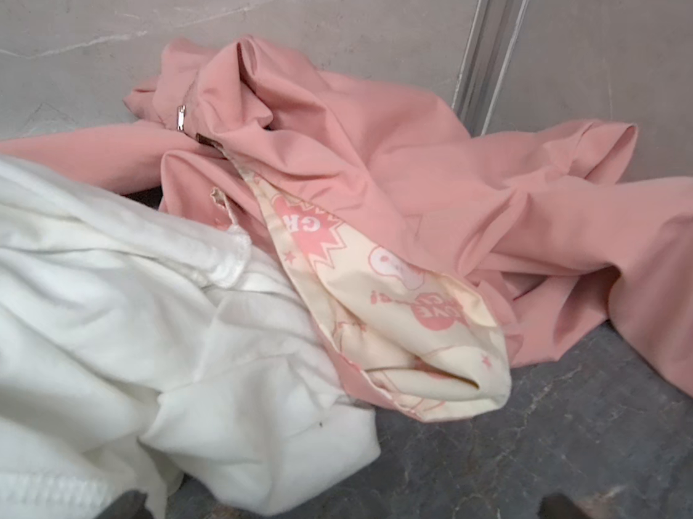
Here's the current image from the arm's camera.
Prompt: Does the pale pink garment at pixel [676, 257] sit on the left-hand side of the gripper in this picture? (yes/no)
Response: no

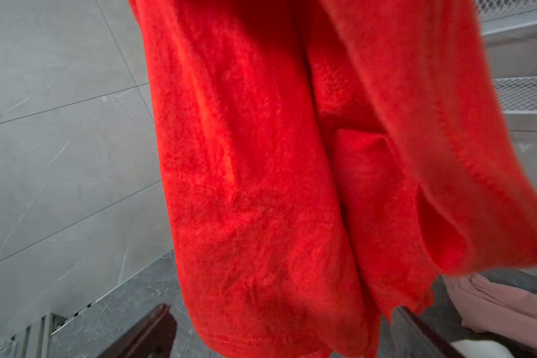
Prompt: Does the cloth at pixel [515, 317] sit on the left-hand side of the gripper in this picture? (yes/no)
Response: no

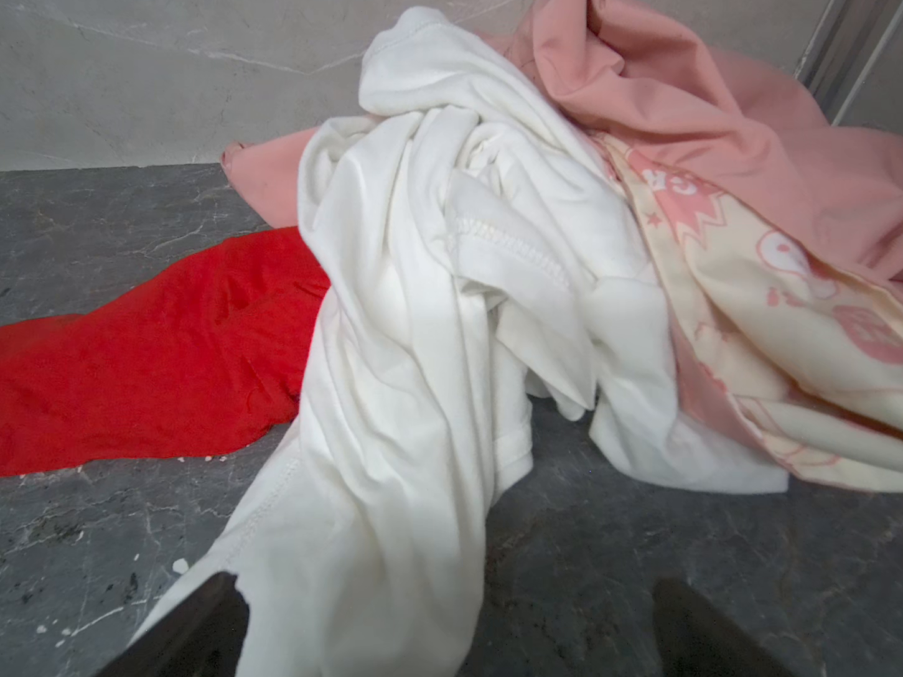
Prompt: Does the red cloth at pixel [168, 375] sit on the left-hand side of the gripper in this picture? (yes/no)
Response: yes

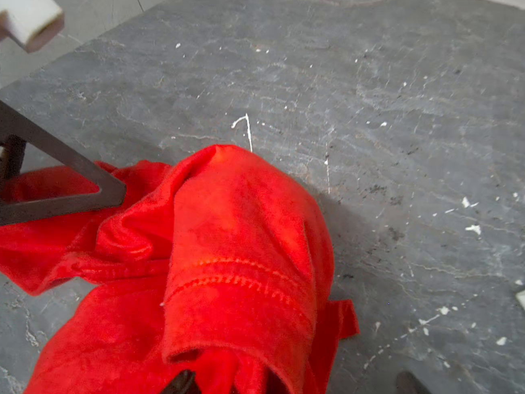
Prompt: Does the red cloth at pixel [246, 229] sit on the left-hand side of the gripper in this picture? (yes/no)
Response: yes

